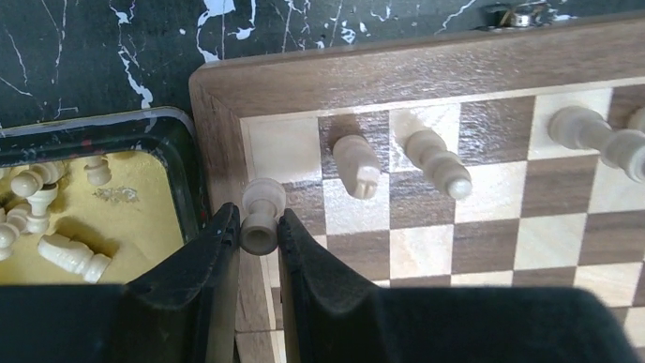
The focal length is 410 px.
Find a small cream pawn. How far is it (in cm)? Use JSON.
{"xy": [63, 251], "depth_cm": 21.7}
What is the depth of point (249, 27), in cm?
18.6
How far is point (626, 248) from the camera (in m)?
0.194
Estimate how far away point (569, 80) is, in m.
0.165
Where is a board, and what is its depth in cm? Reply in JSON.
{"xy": [557, 223], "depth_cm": 19.1}
